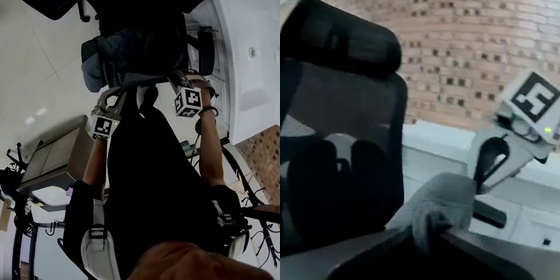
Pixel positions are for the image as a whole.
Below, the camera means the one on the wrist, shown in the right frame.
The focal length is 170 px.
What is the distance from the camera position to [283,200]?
0.944 feet

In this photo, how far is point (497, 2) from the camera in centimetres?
86.8

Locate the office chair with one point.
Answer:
[326, 154]

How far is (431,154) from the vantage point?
0.574 metres

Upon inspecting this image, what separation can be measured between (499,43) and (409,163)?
0.893 m

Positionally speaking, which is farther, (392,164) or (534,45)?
(534,45)

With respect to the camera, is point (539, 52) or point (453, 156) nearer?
point (453, 156)

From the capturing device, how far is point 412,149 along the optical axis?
0.611 metres

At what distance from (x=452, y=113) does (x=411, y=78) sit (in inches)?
14.99

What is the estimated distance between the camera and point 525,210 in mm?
450

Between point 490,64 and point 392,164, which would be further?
point 490,64

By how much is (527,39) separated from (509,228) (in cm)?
101.3

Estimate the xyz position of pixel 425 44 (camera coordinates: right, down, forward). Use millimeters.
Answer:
(35, -657, 1087)

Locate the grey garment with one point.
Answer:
[439,205]

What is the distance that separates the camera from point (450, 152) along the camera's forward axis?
53.7cm

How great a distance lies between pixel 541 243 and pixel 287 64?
0.838 m

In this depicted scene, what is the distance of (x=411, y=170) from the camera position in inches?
24.70

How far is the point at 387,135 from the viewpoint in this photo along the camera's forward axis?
479mm

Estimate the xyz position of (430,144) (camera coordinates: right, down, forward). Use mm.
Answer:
(36, 13, 569)
